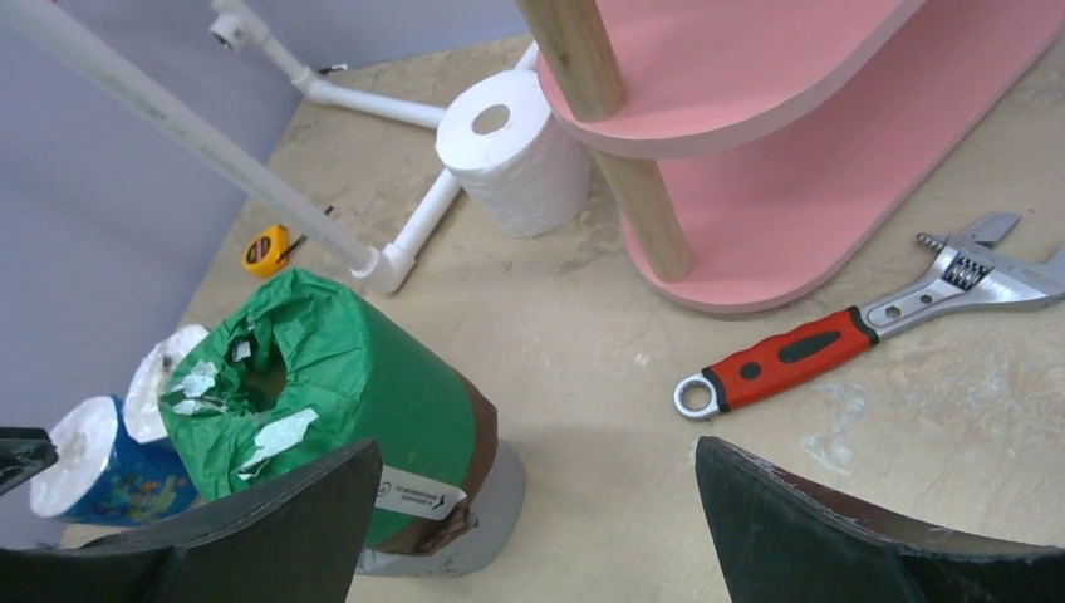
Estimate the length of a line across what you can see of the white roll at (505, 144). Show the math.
Actual span ≈ 14.6 cm
Edges: (469, 88), (558, 225)
Span in pixels = √((558 - 469)² + (225 - 88)²) = 163 px
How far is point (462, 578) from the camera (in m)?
0.399
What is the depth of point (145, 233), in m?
0.687
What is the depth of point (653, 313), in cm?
43.1
